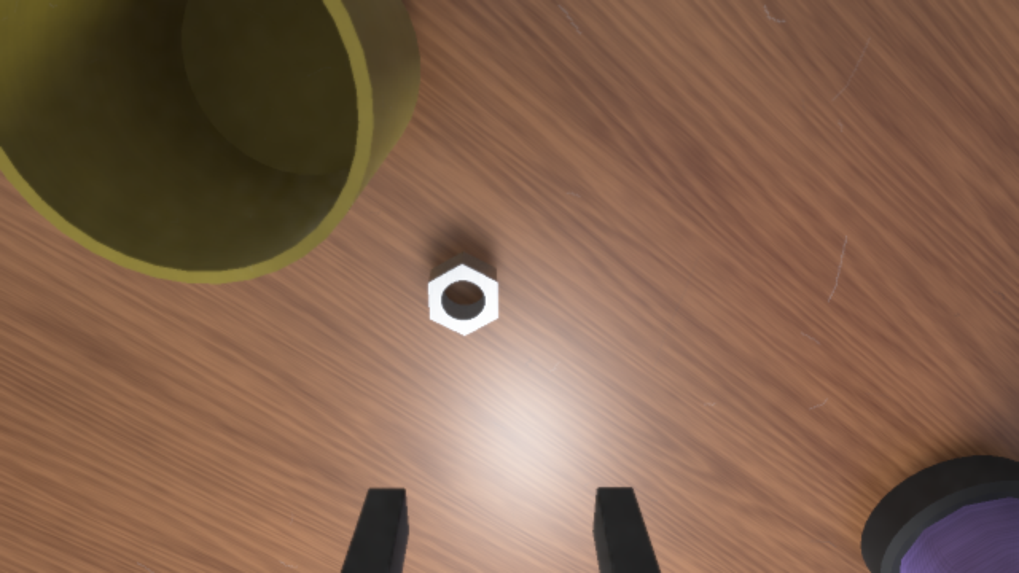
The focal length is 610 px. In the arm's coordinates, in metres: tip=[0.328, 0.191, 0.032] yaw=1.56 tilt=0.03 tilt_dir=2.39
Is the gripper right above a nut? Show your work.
Nut: pixel (460, 312)
Where the gripper would land: (496, 310)
Error right in the image ≈ -0.014 m
Error up in the image ≈ -0.004 m
Image right, in the arm's axes = (cos(yaw), sin(yaw)) = (cos(1.56), sin(1.56)) = (0.011, 1.000)
Image up, in the arm's axes = (-sin(yaw), cos(yaw)) = (-1.000, 0.011)
Move = error right × image right + error up × image up = -0.014 × (0.011, 1.000) + (-0.004) × (-1.000, 0.011) = (0.004, -0.014) m
New position = tip + move = (0.328, 0.191) + (0.004, -0.014) = (0.332, 0.177) m
Length of the move = √(0.004² + (-0.014)²) = 0.015 m
Lined up (within 0.02 m)? 0.015 < 0.02, so yes
